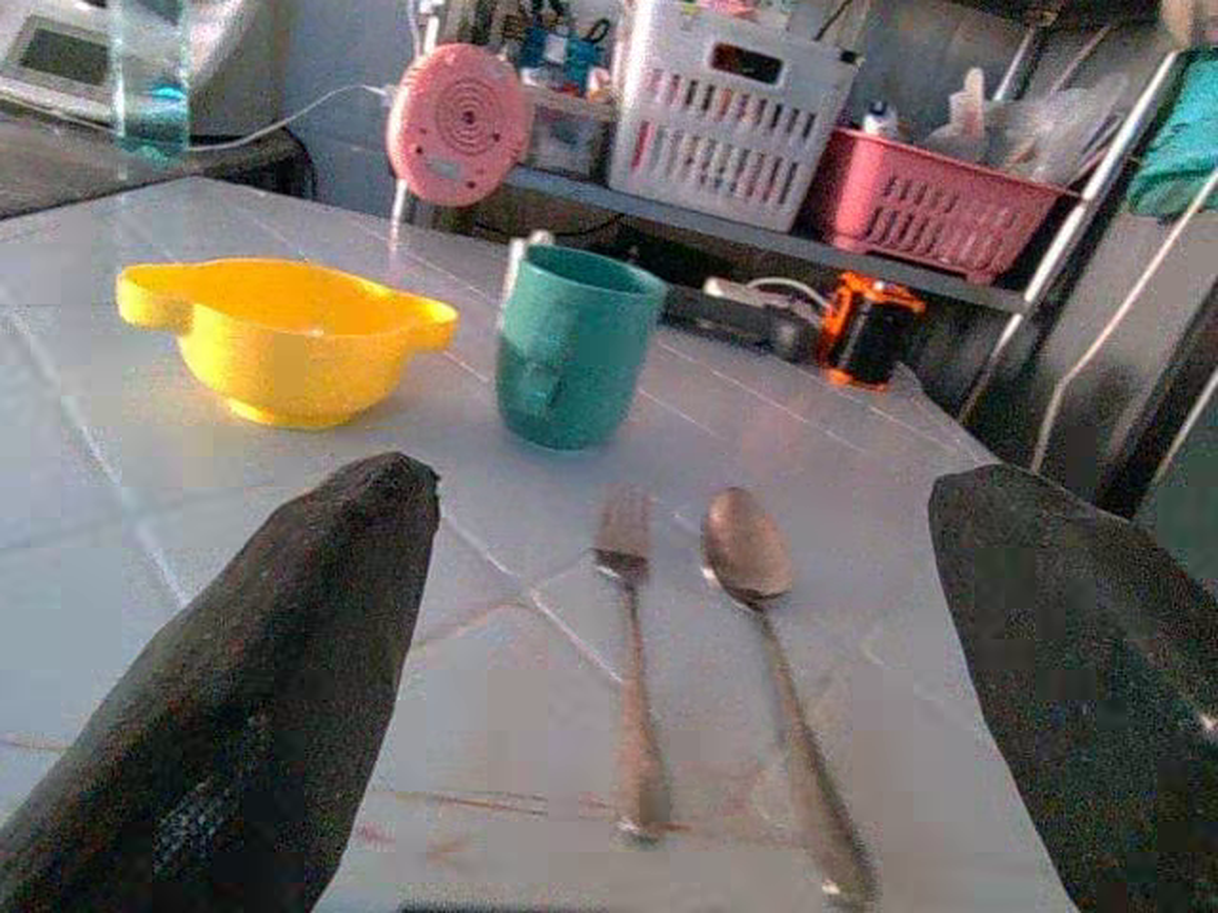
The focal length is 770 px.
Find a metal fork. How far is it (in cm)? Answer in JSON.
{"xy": [623, 537], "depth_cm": 33.9}
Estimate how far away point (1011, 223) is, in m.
0.862
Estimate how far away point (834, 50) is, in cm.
76.4
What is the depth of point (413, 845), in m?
0.188
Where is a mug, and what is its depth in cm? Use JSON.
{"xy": [581, 312], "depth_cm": 35.1}
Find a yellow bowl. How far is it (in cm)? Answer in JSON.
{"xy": [301, 343], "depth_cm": 31.1}
